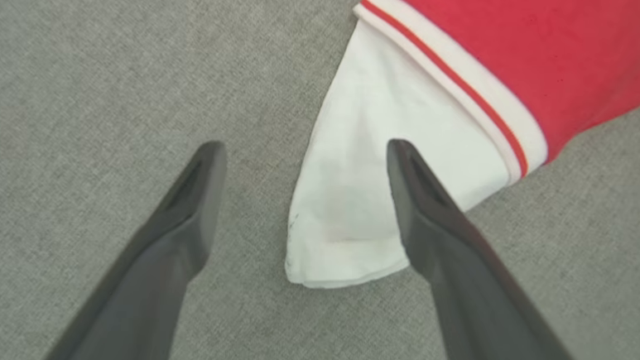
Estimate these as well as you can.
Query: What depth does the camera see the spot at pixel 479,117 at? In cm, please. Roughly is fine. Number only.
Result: 16
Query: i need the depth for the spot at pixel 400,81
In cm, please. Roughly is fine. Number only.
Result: 17
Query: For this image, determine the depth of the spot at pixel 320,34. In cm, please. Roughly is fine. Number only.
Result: 18
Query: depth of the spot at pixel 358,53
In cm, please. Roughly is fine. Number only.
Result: 17
